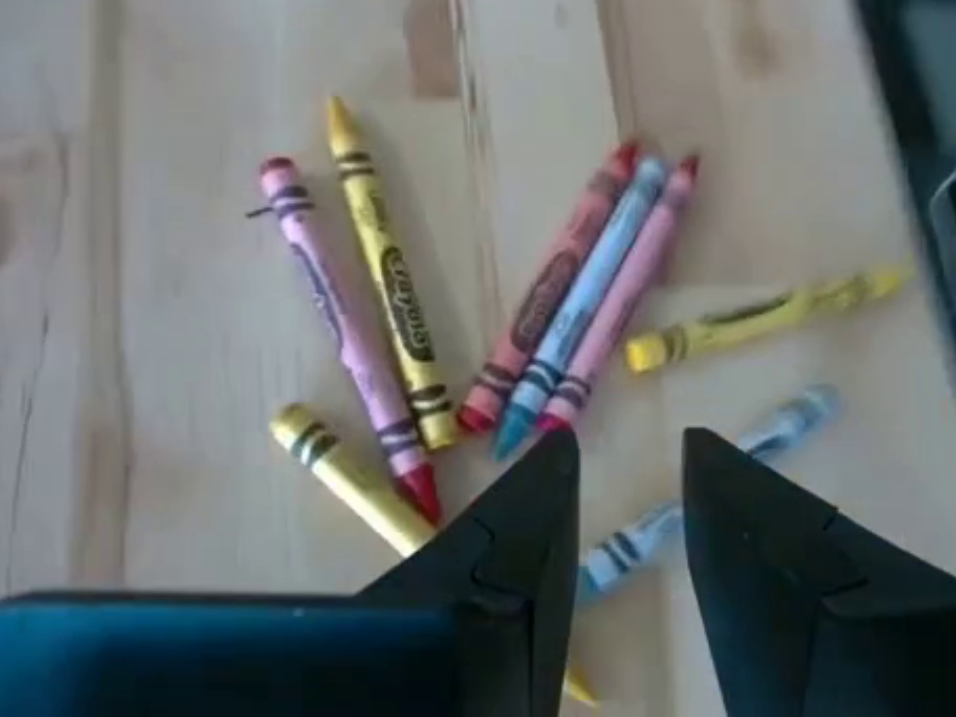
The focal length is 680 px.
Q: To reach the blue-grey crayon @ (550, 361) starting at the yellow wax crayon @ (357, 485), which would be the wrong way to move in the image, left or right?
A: Left
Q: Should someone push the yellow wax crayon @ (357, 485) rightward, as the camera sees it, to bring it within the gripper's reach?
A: Yes
